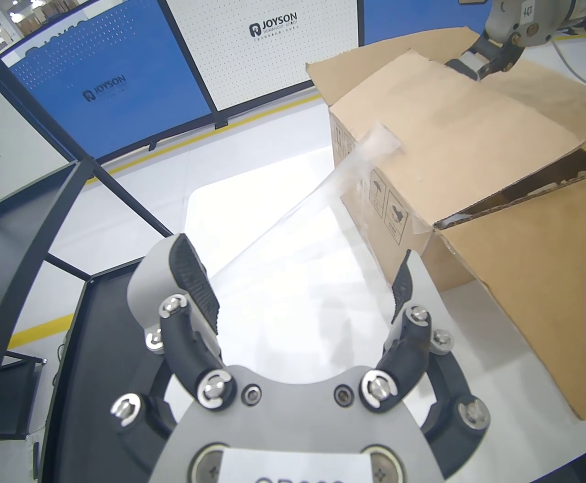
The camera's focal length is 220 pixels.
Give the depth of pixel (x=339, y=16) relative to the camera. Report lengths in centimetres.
roughly 178 centimetres
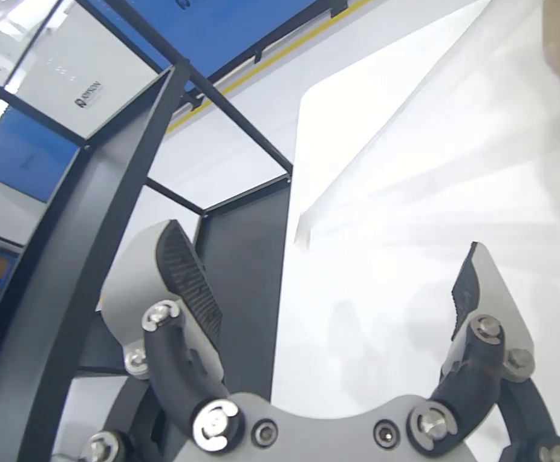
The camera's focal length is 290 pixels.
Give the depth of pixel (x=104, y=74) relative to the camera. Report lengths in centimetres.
roughly 237 centimetres
